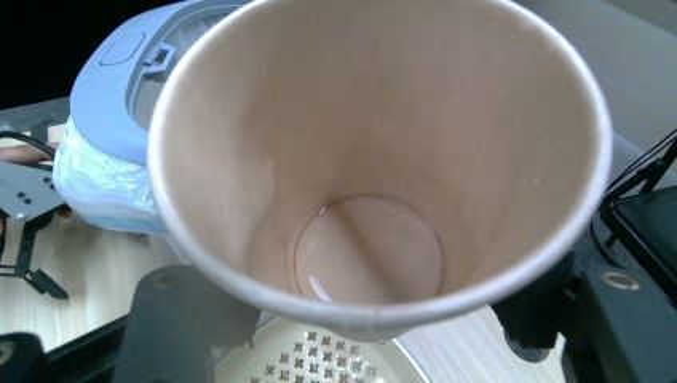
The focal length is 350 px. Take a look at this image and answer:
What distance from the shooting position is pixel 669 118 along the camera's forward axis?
125.9 cm

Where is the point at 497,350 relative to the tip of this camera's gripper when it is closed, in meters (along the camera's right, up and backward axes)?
(0.140, -0.142, -0.210)

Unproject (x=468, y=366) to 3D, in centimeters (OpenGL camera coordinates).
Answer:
(11.8, -15.9, -31.2)

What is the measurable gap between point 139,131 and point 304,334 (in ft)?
0.592

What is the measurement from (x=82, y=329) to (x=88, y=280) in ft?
0.181

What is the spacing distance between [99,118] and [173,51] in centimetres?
7.7

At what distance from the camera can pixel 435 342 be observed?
0.324 metres

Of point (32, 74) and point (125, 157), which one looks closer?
point (125, 157)

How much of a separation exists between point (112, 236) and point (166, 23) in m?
0.281

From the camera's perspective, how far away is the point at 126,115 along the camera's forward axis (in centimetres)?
18.4

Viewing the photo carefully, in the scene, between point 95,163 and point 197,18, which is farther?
point 197,18

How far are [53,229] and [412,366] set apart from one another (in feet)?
1.425

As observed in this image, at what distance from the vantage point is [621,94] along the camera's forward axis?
52.88 inches

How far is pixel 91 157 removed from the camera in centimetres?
17.7

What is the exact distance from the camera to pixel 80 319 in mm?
351

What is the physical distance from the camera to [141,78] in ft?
0.704

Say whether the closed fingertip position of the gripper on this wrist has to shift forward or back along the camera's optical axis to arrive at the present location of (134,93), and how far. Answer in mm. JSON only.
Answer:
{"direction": "forward", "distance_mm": 92}

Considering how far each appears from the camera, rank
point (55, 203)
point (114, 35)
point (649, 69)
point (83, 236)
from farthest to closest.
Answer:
1. point (649, 69)
2. point (83, 236)
3. point (55, 203)
4. point (114, 35)

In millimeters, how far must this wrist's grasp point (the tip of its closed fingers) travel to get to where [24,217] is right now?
333

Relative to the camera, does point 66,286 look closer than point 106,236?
Yes

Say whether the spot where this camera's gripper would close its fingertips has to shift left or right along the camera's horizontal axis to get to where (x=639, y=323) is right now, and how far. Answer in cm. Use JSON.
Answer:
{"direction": "right", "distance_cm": 3.9}

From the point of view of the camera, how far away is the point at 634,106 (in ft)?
4.342

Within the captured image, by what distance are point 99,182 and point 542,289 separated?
195 mm

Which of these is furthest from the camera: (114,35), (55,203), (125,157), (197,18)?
(55,203)

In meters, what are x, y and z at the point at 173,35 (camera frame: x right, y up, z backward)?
(-0.121, 0.114, -0.254)

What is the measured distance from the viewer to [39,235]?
405mm

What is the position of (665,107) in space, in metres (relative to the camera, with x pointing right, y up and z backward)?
(1.188, 0.303, -1.254)
